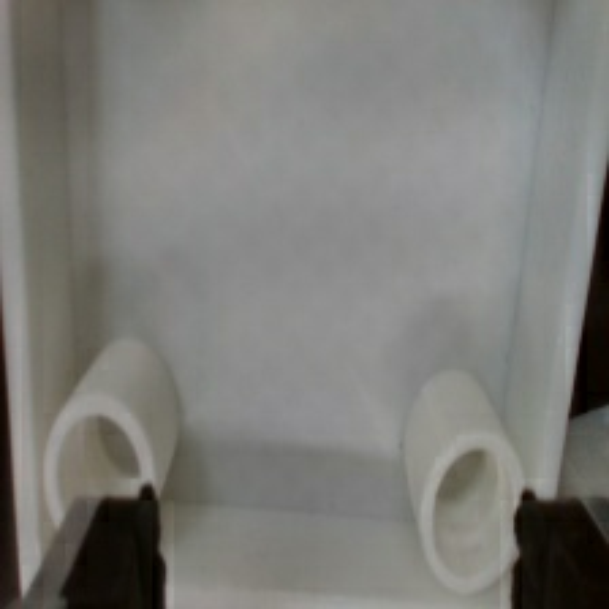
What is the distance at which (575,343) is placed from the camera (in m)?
0.127

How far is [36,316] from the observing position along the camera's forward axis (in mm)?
121

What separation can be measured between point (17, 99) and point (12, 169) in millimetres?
10

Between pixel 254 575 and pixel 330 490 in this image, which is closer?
pixel 254 575

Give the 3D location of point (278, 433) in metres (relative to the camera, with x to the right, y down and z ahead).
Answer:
(-0.011, 0.027, 0.151)

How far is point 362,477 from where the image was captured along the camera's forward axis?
0.154 meters

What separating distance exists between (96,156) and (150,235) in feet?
0.068

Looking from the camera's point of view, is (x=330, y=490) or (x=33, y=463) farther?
(x=330, y=490)

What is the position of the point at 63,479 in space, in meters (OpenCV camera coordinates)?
(-0.071, 0.030, 0.126)

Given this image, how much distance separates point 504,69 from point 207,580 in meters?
0.128

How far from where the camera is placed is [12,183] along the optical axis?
0.365 feet

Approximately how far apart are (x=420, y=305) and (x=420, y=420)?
0.022m

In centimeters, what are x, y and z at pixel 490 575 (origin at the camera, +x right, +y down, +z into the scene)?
(5.6, 4.8, 13.3)

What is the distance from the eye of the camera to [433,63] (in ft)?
0.441

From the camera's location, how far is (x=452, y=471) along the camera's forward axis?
155 millimetres

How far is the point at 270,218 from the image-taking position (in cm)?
14.0

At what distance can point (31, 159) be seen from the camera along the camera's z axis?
11.7 cm

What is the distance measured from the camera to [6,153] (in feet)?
0.362

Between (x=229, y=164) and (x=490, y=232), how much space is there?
87 mm

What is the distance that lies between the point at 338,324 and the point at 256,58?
5.5 centimetres
